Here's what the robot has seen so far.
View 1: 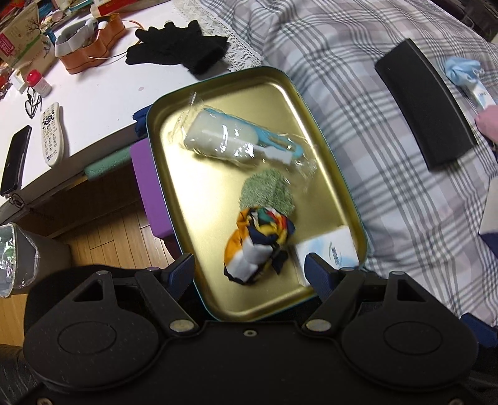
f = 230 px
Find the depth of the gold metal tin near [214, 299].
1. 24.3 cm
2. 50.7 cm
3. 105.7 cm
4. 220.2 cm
1
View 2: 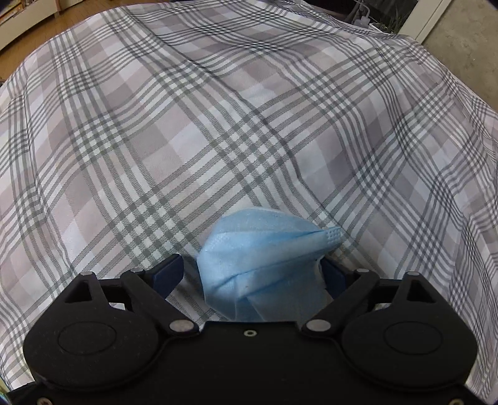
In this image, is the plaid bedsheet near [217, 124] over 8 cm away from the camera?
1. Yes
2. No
1
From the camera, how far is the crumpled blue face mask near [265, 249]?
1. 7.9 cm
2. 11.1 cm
2
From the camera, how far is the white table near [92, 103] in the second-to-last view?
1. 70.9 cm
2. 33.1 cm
2
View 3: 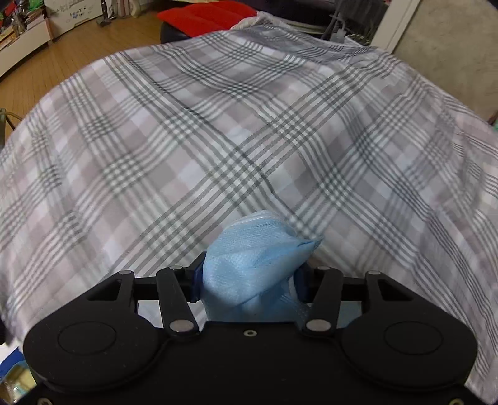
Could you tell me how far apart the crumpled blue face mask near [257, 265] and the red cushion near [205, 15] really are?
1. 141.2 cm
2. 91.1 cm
2
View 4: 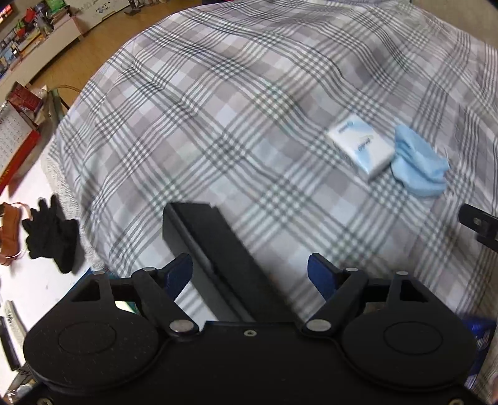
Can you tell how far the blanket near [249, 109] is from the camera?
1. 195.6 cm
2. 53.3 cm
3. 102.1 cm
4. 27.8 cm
4
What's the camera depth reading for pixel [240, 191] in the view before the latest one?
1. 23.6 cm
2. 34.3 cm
1
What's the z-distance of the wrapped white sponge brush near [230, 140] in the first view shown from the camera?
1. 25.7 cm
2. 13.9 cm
1
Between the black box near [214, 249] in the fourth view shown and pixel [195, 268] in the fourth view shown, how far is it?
2.5 cm.
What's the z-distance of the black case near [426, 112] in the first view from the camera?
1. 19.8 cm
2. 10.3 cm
1
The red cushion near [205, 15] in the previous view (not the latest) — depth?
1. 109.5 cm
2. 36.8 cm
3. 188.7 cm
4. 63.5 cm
4
